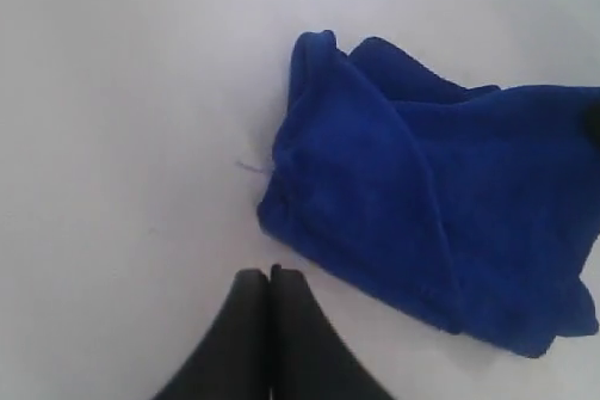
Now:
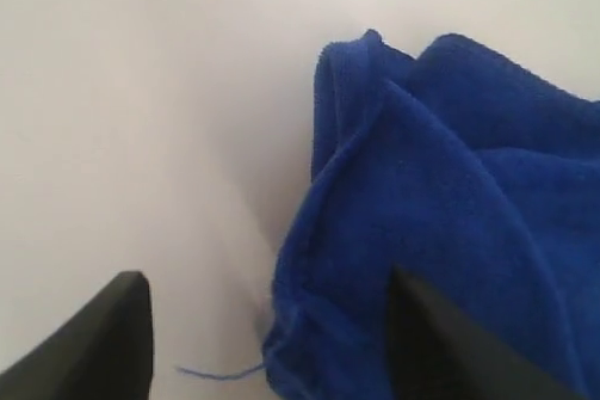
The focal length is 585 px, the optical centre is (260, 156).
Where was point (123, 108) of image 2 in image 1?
[166, 67]
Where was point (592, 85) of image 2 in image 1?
[464, 80]
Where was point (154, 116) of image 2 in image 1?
[186, 73]
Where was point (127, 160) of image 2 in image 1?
[170, 98]
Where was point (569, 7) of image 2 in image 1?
[450, 32]
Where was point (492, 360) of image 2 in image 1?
on the gripper
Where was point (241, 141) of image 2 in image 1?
[241, 93]
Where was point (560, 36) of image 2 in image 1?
[444, 49]
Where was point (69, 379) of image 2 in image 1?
on the gripper
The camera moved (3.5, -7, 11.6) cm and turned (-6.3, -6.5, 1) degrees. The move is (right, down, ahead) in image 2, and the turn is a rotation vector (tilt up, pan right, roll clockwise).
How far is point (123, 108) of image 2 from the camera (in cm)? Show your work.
Same point in image 1: (166, 67)
Lens distortion: small
With the camera's turn undone = (166, 67) rotated by (6.3, 6.5, -1) degrees = (230, 2)
Disparity in x = 230 - 123 = 107 px
Pixels from centre = 230 - 260 = -30 px
Depth = (focal length * move right - pixels from centre * move ahead) / disparity = (585 * 3.5 - (-30) * 11.6) / 107 = (2047.5 - (-348)) / 107 = 2395.5 / 107 = 22.4 cm
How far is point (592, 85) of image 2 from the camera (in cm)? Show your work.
Same point in image 1: (464, 80)
Lens distortion: small
With the camera's turn undone = (464, 80) rotated by (6.3, 6.5, -1) degrees = (545, 3)
Disparity in y = 3 - 85 = -82 px
Pixels from centre = 3 - 156 = -153 px
Depth = (focal length * move down - pixels from centre * move ahead) / disparity = (585 * (-7) - (-153) * 11.6) / (-82) = (-4095 - (-1774.8)) / (-82) = -2320.2 / (-82) = 28.3 cm
